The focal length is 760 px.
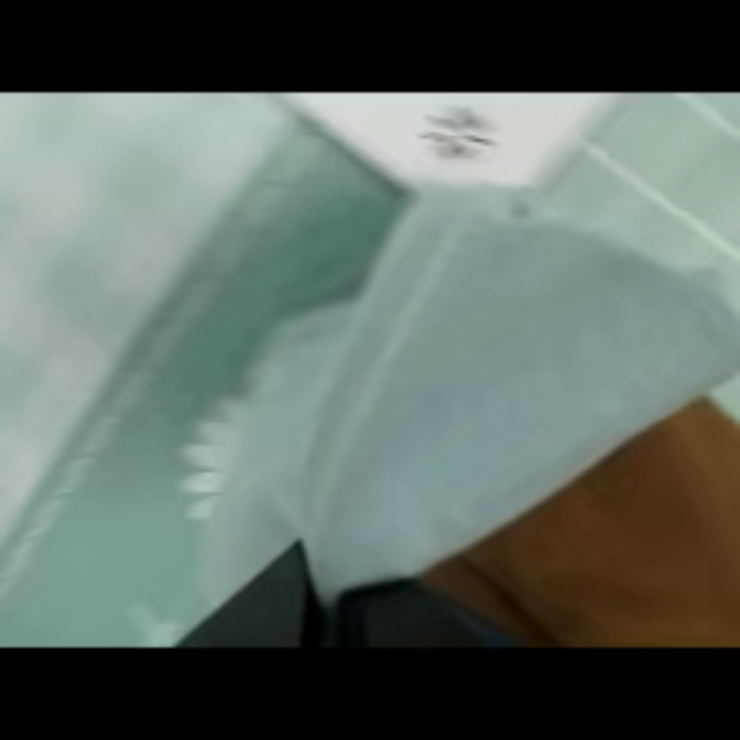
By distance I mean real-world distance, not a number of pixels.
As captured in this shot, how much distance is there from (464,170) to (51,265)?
29.4 centimetres

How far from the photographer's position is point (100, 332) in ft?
1.760

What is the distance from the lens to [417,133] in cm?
48.6

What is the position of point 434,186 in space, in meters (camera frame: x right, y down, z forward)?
(0.073, -0.144, 0.486)

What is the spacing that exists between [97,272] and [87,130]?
0.097 m

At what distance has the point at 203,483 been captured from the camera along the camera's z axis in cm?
52.9

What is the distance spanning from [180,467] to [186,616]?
0.107 m

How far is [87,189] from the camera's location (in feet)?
1.738

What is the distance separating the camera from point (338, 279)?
1.643 feet

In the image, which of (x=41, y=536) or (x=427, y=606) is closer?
(x=427, y=606)

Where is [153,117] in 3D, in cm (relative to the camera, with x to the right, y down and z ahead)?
(-11.4, -20.0, 51.6)

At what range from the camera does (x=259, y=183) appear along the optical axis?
0.507 metres

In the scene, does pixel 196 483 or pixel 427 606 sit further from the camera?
pixel 196 483

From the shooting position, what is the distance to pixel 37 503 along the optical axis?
55.2 centimetres

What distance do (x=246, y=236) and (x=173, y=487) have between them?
181 millimetres

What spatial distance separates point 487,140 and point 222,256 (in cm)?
18.7

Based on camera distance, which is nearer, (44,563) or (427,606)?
(427,606)

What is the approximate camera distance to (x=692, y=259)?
46.3 centimetres

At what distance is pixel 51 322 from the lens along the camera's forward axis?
54.3 cm

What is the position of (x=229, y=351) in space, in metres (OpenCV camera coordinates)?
(-0.063, -0.041, 0.519)

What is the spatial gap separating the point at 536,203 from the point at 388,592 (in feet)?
1.256
